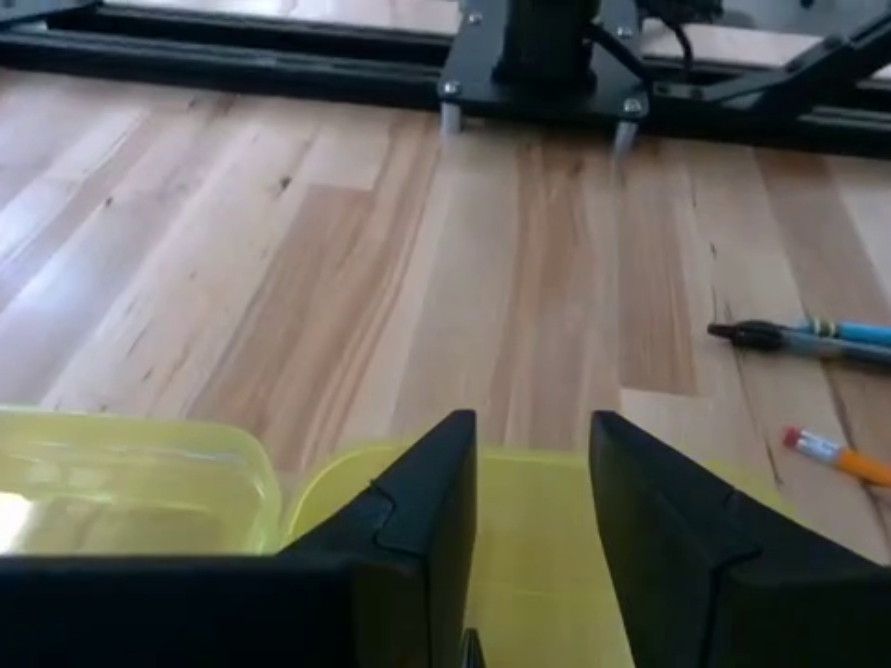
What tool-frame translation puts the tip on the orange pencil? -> right: 11.9 centimeters / down: 6.2 centimeters / forward: 10.3 centimeters
